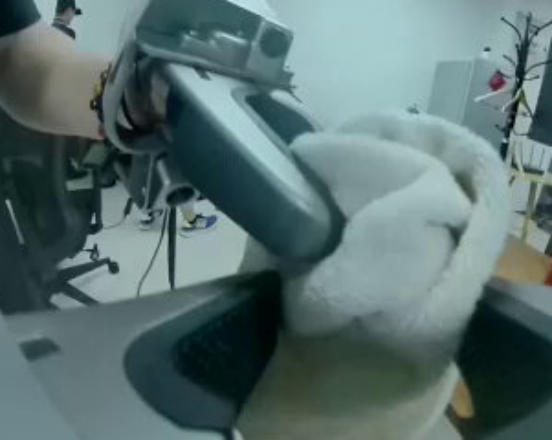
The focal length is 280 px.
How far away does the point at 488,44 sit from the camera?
1.659 meters

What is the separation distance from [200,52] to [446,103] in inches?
90.00

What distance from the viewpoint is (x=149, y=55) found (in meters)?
0.110

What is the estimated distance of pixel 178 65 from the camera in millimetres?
115

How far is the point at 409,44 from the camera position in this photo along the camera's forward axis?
1.846 metres

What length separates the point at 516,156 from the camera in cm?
160.0

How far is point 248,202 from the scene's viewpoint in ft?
0.328

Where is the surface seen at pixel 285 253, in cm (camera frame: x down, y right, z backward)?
(1.1, 0.3, -9.6)

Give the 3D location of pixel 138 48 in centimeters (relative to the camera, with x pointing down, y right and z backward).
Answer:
(-7.0, -6.6, -10.9)

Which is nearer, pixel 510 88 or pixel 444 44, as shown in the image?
pixel 510 88

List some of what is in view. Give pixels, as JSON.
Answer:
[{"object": "bunched cloth", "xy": [398, 220]}]

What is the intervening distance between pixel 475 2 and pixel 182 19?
9.495 feet

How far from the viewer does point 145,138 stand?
14.6 cm

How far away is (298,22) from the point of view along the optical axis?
1960 mm

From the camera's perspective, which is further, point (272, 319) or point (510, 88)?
point (510, 88)

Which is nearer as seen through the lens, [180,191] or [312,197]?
[312,197]

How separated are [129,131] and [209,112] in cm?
7.0

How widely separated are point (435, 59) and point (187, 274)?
99.51 inches
